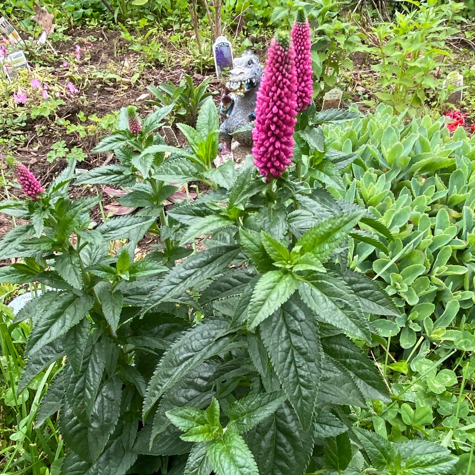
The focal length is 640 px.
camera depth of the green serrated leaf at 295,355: 0.57 metres.
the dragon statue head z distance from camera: 1.13 metres.
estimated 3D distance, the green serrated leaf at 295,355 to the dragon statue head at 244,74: 0.69 metres.
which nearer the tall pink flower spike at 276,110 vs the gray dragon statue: The tall pink flower spike.
